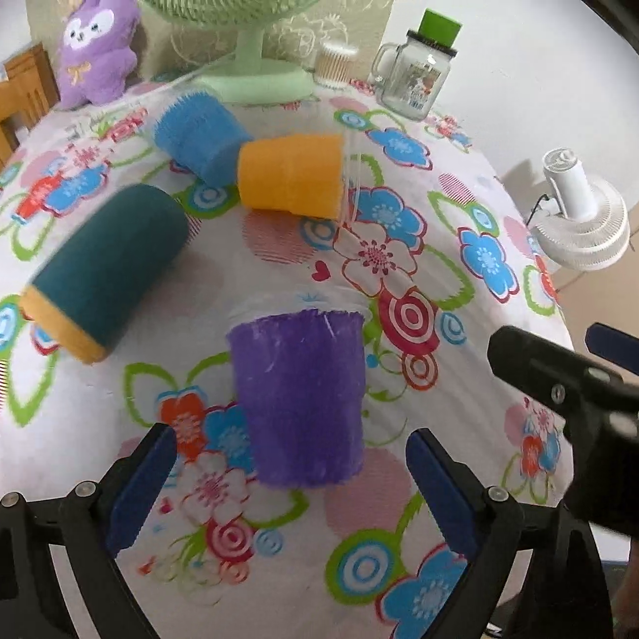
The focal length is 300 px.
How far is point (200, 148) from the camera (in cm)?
18.8
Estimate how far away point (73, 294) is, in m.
0.127
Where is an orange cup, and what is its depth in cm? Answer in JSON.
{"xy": [291, 177], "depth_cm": 17.9}
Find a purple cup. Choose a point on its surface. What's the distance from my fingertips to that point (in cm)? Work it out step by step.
Where the fingertips would meet: pixel (288, 421), depth: about 13.1 cm
Purple cup: pixel (299, 396), depth: about 12.0 cm
Forward = object depth - fingertip depth = 12.0 - 13.1 = -1.1 cm
Right of the fingertips: about 0.4 cm
Down from the fingertips: about -1.3 cm
Distance = sqrt(forward^2 + right^2 + down^2) = sqrt((-1.1)^2 + 0.4^2 + (-1.3)^2) = 1.7 cm
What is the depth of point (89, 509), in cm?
5.9
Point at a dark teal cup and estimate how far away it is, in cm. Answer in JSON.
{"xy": [100, 271], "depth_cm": 13.7}
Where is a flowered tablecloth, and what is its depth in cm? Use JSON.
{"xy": [385, 266], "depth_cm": 22.0}
